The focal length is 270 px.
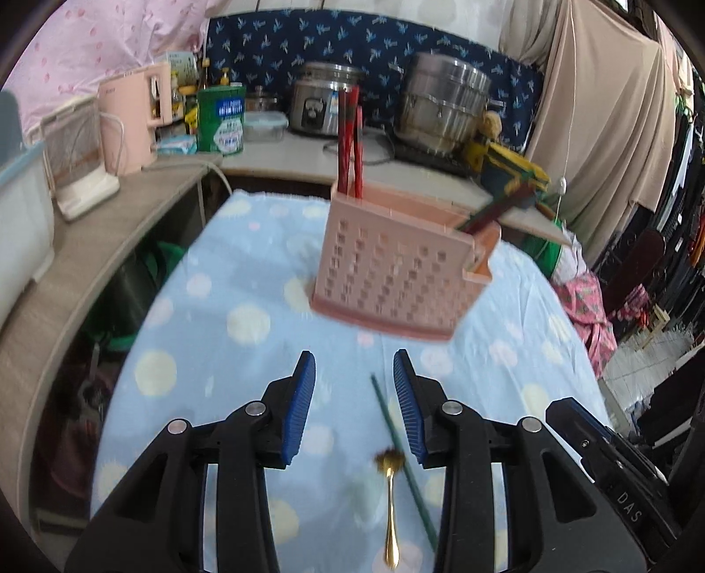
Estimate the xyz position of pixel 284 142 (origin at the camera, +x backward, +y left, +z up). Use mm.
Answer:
(-703, 202, 423)

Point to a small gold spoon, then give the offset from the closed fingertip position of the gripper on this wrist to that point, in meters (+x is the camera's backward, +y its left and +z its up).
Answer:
(391,507), offset (-0.045, -0.033, -0.157)

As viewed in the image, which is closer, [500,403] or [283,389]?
[283,389]

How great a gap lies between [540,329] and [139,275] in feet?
2.579

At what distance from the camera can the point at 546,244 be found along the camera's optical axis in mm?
796

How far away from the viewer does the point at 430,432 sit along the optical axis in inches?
2.69

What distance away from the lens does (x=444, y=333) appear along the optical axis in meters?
0.315

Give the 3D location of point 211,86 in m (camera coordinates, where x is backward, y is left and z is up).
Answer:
(-0.706, 0.531, 0.750)

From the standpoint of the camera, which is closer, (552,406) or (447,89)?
(552,406)

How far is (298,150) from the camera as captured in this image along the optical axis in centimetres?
66.3

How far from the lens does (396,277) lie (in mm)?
261

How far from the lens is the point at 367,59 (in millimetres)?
771

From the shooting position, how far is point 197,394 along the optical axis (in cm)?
21.1

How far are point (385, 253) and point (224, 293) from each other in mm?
193

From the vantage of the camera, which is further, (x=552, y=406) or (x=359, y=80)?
(x=359, y=80)

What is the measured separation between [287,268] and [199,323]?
13.6 centimetres

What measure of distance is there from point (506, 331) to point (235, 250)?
0.410 m

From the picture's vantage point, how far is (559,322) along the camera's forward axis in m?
0.400
